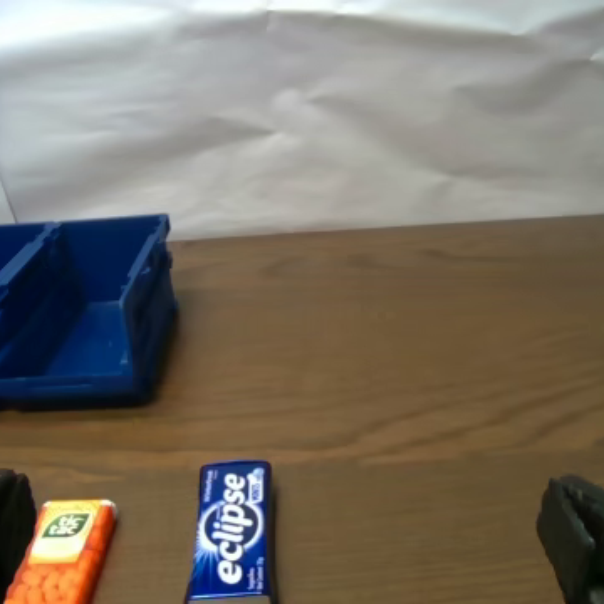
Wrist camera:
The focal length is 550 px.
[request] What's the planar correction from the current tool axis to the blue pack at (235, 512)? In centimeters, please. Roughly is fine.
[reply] 3 centimeters left, then 14 centimeters down
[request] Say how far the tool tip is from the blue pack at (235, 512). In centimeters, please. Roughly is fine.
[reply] 18 centimeters
